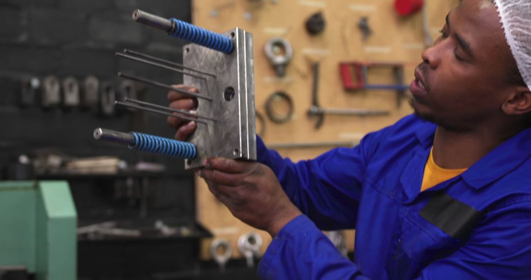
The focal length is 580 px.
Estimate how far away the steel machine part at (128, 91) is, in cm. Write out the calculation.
Edge pixels: (124, 80), (124, 100)
Physical span ~ 9.7 cm
Span in the image = 100 - 80 = 20 px
Distance = focal length * physical span / span in the image = 580 * 9.7 / 20 = 281.3 cm
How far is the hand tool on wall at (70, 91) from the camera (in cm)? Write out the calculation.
Edge pixels: (70, 76), (71, 106)
Physical span ~ 13.9 cm
Span in the image = sqrt((71 - 70)**2 + (106 - 76)**2) = 30 px
Distance = focal length * physical span / span in the image = 580 * 13.9 / 30 = 268.7 cm
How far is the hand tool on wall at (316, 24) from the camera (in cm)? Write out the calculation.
Edge pixels: (315, 12), (315, 35)
Physical span ~ 12.5 cm
Span in the image = 35 - 12 = 23 px
Distance = focal length * physical span / span in the image = 580 * 12.5 / 23 = 315.2 cm
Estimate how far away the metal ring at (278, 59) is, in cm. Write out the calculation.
Edge pixels: (279, 37), (279, 77)
Physical span ~ 21.0 cm
Span in the image = 77 - 37 = 40 px
Distance = focal length * physical span / span in the image = 580 * 21.0 / 40 = 304.5 cm
